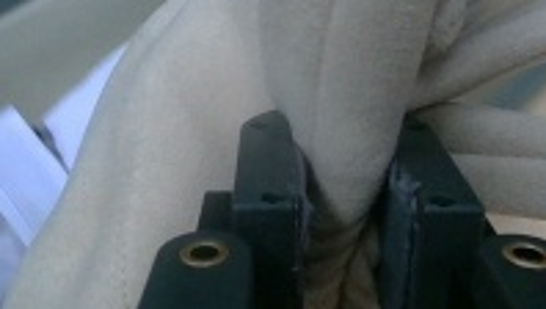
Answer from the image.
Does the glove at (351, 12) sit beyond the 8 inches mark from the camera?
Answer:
No.
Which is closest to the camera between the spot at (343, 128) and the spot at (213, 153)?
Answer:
The spot at (343, 128).
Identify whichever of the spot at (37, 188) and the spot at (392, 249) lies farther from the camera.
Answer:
The spot at (37, 188).
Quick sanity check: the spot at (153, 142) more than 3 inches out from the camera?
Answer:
Yes.
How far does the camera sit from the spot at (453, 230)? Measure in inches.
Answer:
2.9 inches.
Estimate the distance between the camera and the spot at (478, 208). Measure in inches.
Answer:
2.9 inches.
